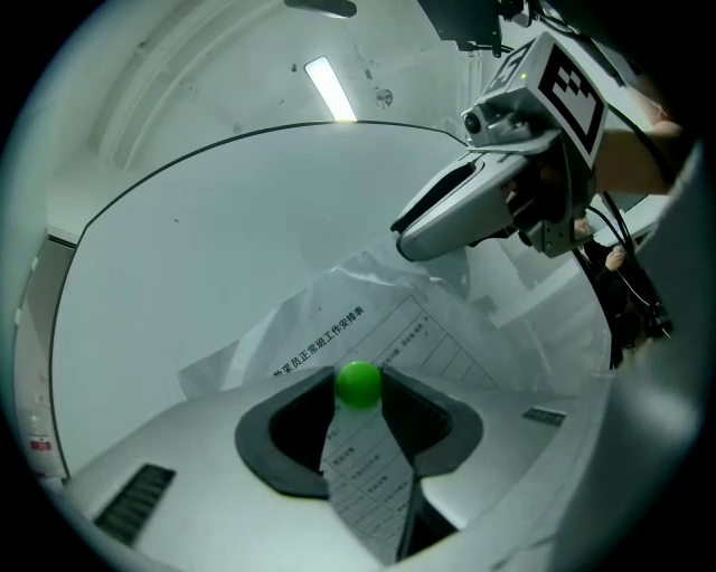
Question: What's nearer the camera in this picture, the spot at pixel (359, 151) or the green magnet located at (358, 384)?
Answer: The green magnet located at (358, 384)

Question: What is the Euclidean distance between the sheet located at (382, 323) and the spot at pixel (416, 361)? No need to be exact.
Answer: Around 4 centimeters

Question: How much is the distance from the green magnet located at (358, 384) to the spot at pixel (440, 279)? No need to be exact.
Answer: Around 11 centimeters

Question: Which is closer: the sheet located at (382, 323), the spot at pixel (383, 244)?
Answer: The sheet located at (382, 323)

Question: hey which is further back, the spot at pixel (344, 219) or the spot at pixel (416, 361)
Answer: The spot at pixel (344, 219)

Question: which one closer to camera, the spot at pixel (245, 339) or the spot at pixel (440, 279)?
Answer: The spot at pixel (245, 339)

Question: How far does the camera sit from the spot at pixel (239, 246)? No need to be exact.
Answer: Around 14 centimeters

